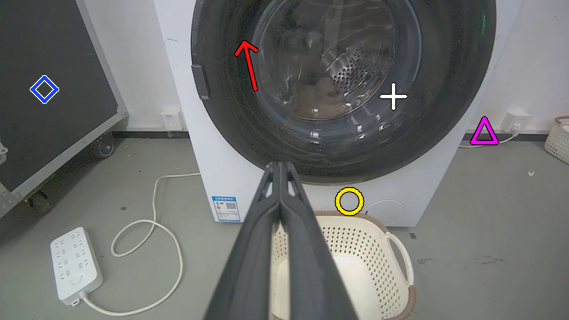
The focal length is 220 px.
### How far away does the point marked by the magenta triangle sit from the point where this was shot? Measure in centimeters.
about 103.4 centimeters

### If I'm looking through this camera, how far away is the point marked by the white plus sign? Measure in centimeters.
about 43.1 centimeters

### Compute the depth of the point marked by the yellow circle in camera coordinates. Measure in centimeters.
about 59.1 centimeters

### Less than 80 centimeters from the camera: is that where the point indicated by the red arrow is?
yes

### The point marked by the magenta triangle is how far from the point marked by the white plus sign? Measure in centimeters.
about 98.3 centimeters

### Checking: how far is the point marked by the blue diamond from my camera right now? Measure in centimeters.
about 69.3 centimeters

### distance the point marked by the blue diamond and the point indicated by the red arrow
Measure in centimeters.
about 80.5 centimeters

